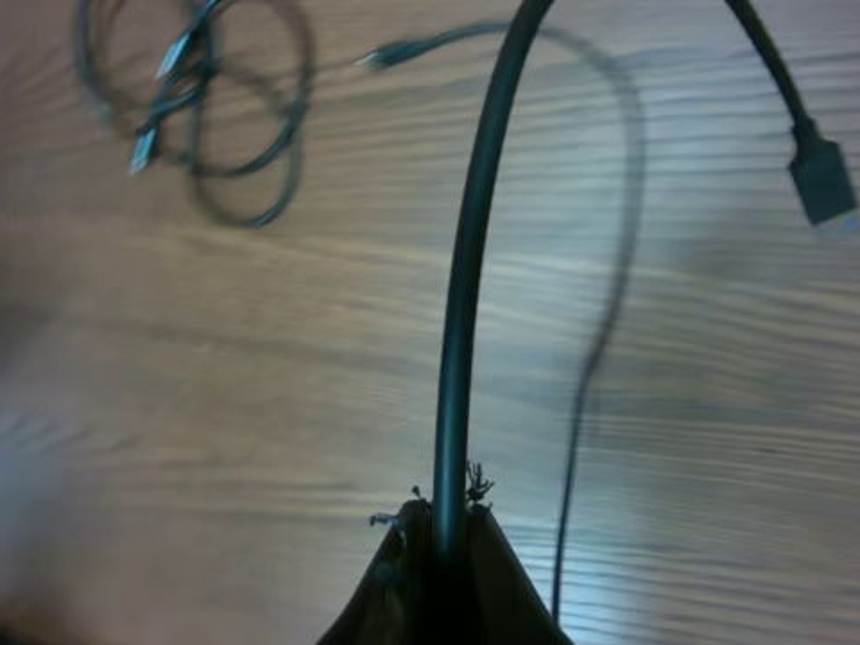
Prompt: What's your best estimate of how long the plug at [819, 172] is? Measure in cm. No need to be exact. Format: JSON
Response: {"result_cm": 5}

